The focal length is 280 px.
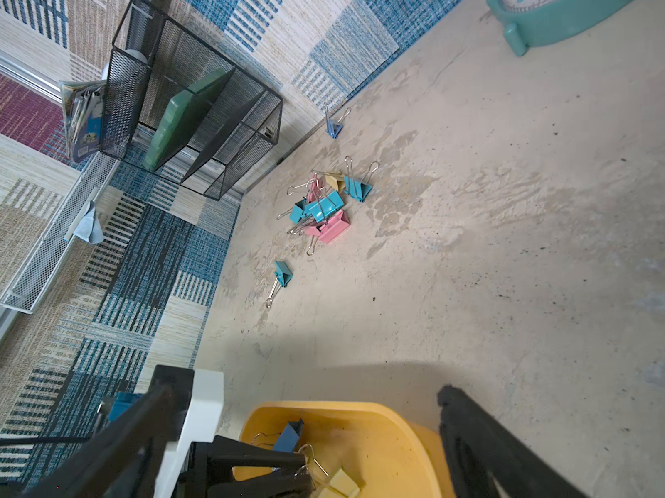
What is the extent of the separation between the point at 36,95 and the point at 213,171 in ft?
1.47

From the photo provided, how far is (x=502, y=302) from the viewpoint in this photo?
0.24 m

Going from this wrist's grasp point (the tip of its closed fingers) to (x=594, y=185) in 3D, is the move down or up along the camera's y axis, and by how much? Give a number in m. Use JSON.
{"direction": "up", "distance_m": 0.093}

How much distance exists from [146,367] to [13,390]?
0.797 ft

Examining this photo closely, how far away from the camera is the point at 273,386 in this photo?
0.42 m

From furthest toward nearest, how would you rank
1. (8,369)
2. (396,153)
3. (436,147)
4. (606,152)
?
(8,369)
(396,153)
(436,147)
(606,152)

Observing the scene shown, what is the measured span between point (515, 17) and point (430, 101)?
0.382ft

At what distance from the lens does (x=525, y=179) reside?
26.1 cm

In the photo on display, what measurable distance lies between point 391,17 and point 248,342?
59.0 cm

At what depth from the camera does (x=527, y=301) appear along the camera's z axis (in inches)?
8.93

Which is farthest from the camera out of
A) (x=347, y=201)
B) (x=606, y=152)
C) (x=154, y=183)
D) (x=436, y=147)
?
(x=154, y=183)

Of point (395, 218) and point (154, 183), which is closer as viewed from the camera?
point (395, 218)

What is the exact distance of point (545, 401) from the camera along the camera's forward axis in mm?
198

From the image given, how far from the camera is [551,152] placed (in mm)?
254

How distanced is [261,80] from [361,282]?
1.606 ft

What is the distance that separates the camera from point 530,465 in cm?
6.8

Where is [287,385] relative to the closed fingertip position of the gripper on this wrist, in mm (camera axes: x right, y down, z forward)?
(-57, 131, 300)

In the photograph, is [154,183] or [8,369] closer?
[8,369]

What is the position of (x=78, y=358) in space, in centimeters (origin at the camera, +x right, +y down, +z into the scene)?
(-58.9, 23.8, 59.2)

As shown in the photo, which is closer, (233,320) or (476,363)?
(476,363)

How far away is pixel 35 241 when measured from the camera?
0.58 metres

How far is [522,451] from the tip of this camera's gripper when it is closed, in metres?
0.06

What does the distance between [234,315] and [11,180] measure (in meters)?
0.59

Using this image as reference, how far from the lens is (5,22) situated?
51.4 centimetres

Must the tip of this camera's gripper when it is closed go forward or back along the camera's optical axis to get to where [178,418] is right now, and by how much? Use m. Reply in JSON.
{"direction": "forward", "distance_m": 0.074}

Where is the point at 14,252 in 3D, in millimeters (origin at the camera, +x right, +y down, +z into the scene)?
(-705, 7, 550)

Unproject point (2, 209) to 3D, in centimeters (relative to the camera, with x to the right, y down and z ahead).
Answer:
(-73.7, -8.2, 54.9)
